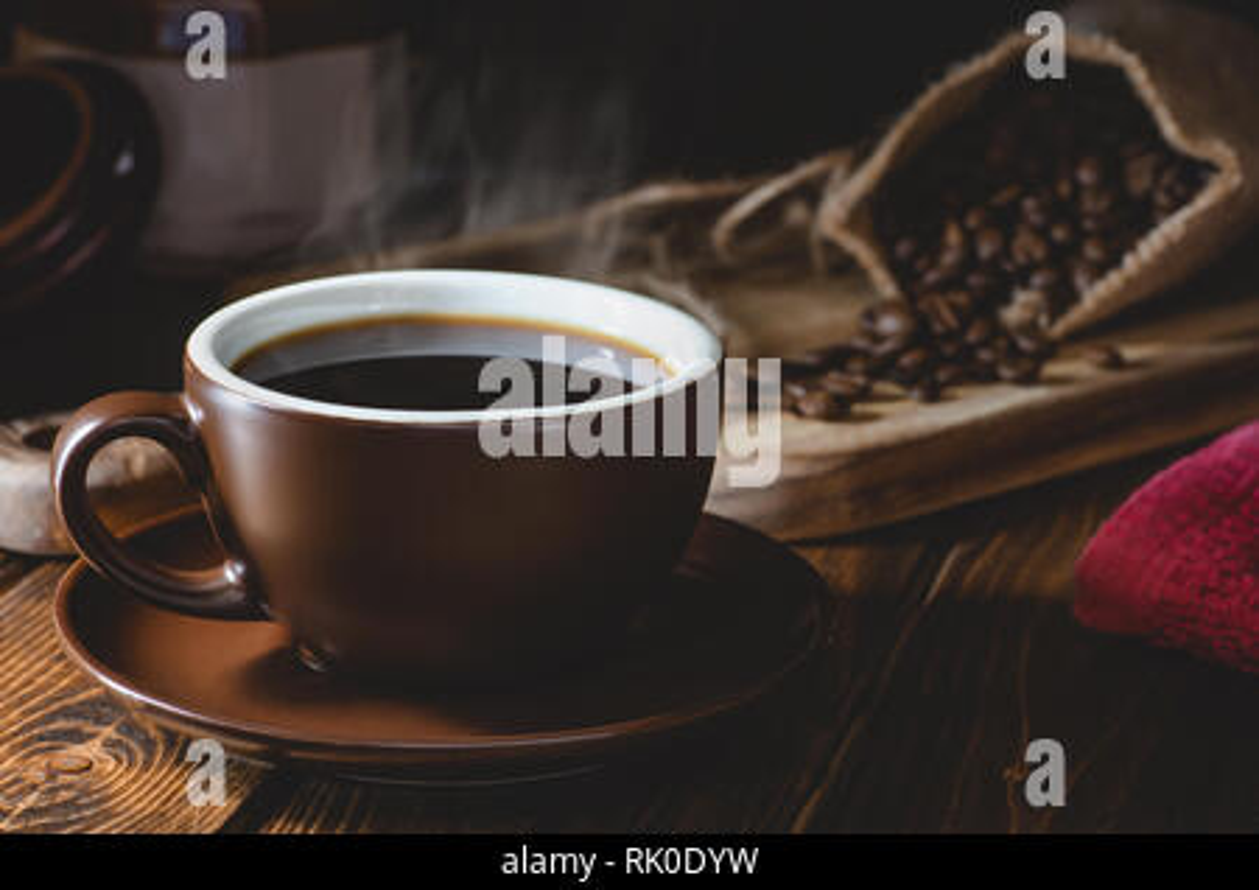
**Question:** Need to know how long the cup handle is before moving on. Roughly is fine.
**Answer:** 5 cm

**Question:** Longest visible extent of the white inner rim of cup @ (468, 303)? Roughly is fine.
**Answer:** 11 cm

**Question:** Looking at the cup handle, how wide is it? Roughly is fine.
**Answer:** 3 cm

